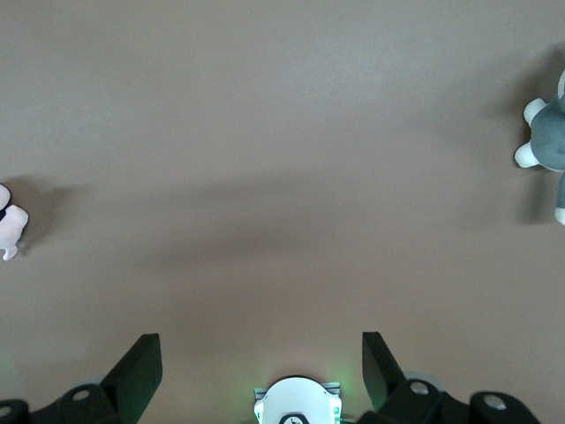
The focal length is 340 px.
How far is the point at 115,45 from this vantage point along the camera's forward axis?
0.57m

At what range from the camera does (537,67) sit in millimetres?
544

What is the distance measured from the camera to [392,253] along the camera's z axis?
638 millimetres

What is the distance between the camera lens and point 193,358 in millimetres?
720

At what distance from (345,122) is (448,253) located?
0.31 metres

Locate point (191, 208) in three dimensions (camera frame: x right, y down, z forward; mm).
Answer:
(-173, -10, 634)

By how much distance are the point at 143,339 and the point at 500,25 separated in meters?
0.66

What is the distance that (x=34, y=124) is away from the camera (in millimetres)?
607

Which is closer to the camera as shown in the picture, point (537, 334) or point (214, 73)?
point (214, 73)

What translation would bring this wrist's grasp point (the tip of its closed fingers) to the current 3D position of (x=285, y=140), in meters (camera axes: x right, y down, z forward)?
(0.012, -0.186, 0.431)

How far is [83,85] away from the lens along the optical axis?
585 mm

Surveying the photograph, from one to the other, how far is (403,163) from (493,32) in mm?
242

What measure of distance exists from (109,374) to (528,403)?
890mm

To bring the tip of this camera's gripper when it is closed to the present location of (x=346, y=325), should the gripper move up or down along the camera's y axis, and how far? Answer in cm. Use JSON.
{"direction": "down", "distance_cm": 16.4}

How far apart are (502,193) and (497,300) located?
211 millimetres

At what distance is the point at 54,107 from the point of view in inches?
23.52

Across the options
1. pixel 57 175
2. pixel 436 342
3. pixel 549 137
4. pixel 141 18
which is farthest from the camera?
pixel 436 342

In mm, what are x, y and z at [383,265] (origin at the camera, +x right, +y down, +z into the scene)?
(187, 98, 645)

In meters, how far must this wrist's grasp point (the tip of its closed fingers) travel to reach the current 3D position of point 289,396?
0.61

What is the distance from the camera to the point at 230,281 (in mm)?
669

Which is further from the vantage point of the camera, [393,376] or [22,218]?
[22,218]

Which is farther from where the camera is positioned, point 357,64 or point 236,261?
point 236,261

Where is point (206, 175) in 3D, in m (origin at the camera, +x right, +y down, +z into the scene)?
(-0.141, -0.069, 0.616)

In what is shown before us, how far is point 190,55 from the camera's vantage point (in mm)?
565

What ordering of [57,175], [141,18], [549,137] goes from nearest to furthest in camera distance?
[549,137] → [141,18] → [57,175]

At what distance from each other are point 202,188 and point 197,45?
0.789ft

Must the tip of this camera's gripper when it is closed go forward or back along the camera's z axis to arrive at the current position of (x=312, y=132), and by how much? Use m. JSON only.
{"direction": "forward", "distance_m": 0.425}
